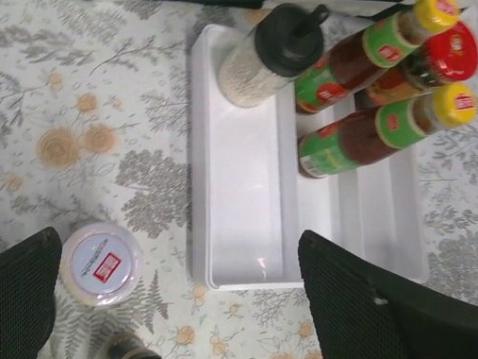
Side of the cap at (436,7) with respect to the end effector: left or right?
Right.
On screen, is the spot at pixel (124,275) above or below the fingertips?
Below.
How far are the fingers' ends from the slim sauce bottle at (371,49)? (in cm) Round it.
About 30 cm.
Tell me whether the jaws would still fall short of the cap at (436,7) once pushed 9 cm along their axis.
Yep.
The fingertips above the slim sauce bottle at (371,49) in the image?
Nope.
